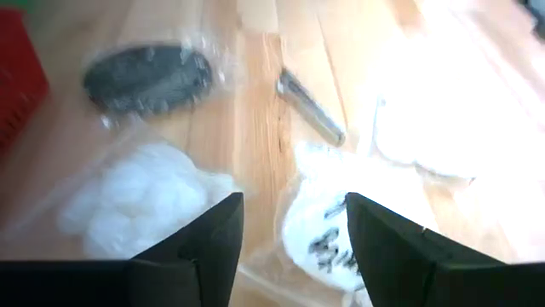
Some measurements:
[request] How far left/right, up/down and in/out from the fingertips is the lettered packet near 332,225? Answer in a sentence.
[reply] The lettered packet near 332,225 is 1.9cm to the right, 2.5cm down and 2.2cm forward.
